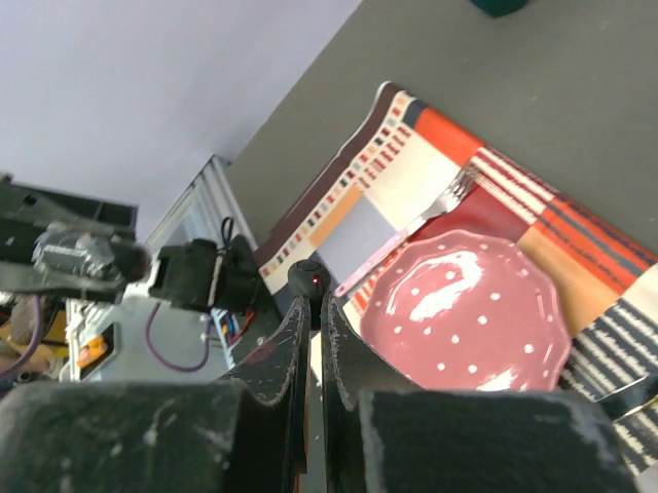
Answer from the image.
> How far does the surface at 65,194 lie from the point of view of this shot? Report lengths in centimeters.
I'd say 28.2 cm.
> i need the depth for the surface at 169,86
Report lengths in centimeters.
It's about 64.3 cm away.
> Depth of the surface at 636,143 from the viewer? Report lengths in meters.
Around 0.339 m.
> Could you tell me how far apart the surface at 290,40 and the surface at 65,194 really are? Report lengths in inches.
Somewhere around 20.1 in.
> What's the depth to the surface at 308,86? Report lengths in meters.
0.641 m or so.
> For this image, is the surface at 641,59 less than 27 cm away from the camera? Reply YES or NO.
NO
